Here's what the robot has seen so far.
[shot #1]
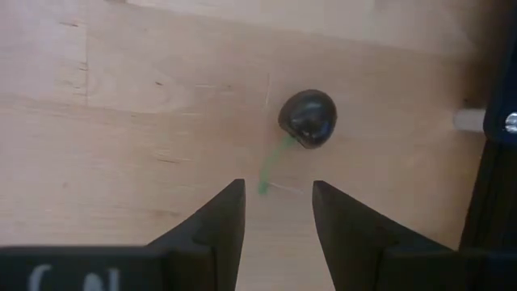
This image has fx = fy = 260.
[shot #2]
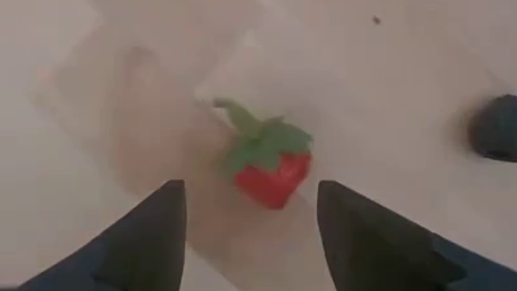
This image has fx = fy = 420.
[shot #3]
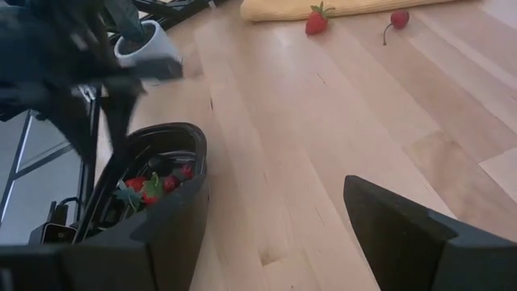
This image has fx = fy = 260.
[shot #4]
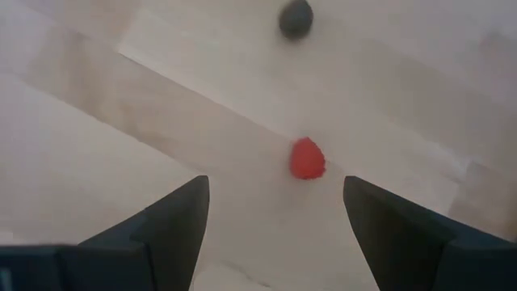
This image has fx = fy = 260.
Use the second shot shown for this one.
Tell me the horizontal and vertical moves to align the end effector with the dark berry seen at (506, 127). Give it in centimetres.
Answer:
right by 10.4; up by 0.0
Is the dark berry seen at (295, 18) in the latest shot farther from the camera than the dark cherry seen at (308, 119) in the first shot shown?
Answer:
Yes
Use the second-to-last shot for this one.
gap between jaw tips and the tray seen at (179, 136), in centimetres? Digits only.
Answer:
27.6
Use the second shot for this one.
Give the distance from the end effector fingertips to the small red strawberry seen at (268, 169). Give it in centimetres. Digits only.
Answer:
4.1
